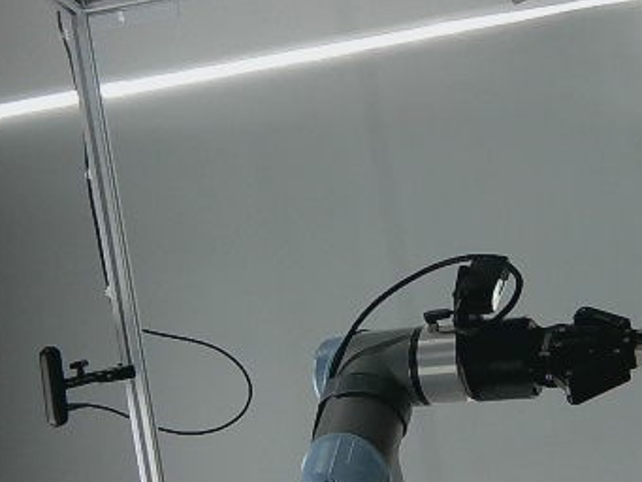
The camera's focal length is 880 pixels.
depth of pixel (569, 211) (meters): 2.5
depth at pixel (95, 85) (meters): 1.4
distance camera to pixel (413, 106) (meters): 2.6
pixel (516, 172) camera depth (meters): 2.5
